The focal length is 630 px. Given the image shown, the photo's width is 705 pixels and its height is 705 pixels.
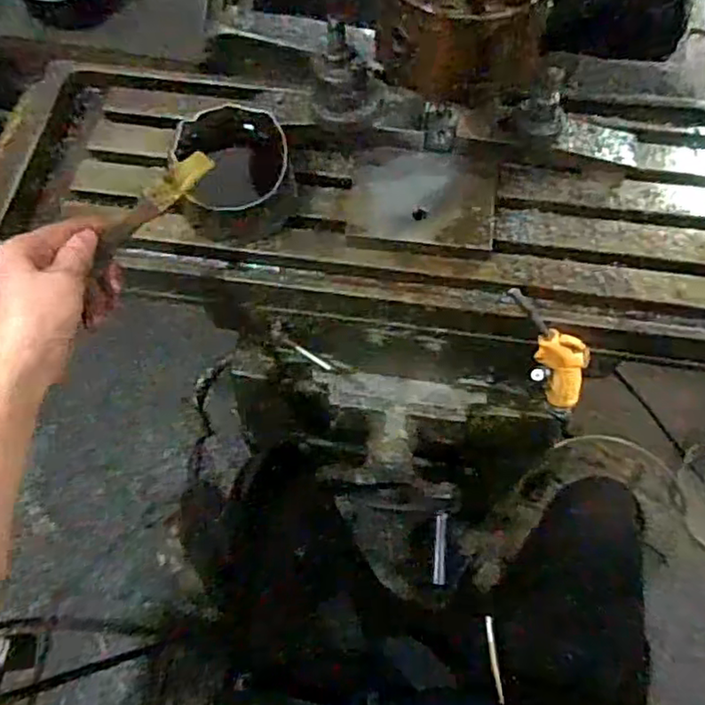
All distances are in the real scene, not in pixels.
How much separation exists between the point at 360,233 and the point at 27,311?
0.278 m

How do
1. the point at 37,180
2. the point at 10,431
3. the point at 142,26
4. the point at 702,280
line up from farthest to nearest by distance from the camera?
the point at 142,26
the point at 37,180
the point at 702,280
the point at 10,431

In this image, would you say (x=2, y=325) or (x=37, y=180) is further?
(x=37, y=180)

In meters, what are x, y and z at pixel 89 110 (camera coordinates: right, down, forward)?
(-0.274, -0.252, 0.653)

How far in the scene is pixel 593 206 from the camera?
23.46 inches

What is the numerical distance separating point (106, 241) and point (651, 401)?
1300 mm

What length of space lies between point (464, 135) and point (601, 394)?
98.9 cm

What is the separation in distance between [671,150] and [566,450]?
0.694 m

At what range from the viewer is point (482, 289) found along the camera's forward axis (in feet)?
1.844

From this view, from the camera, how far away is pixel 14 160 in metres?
0.620

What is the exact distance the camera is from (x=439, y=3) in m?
0.414

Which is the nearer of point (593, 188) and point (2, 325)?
point (2, 325)

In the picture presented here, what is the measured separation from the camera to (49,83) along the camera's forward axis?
0.655 meters

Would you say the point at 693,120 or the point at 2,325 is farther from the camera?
the point at 693,120

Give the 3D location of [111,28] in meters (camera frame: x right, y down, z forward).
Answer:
(-0.499, -0.670, 1.298)

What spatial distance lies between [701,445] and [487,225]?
3.550ft

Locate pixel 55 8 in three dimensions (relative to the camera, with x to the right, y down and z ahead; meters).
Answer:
(-0.586, -0.678, 1.236)

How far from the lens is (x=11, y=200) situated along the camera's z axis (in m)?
0.602

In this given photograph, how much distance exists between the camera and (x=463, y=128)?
55.9cm

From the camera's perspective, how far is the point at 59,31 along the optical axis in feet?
4.137

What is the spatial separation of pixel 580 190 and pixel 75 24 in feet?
3.737

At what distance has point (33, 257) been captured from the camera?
397 millimetres

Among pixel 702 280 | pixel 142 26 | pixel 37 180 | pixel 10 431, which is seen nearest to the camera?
pixel 10 431
